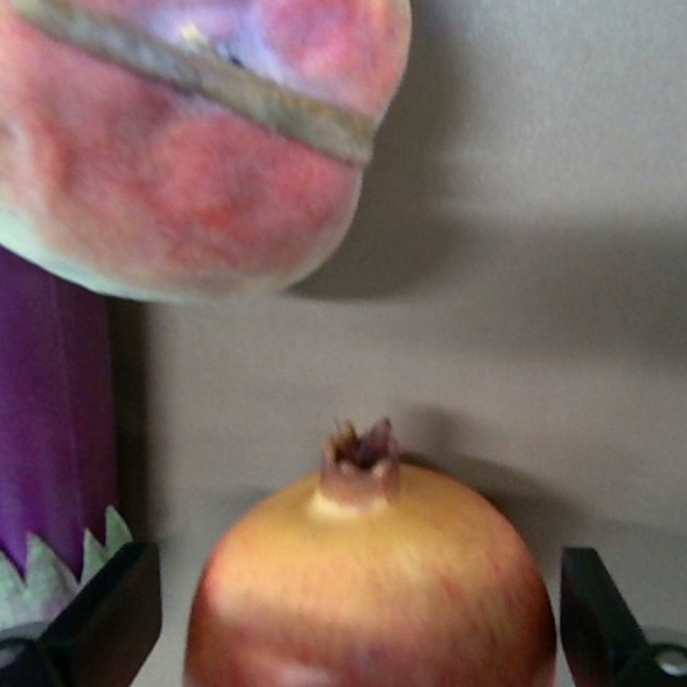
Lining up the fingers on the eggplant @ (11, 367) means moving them 7.9 cm to the left and 4.9 cm up.
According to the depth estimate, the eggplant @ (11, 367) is 15.3 cm from the camera.
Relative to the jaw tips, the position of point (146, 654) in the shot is lower.
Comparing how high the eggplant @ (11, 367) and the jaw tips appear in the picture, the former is higher.
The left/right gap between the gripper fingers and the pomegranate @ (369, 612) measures 0.3 cm to the right.
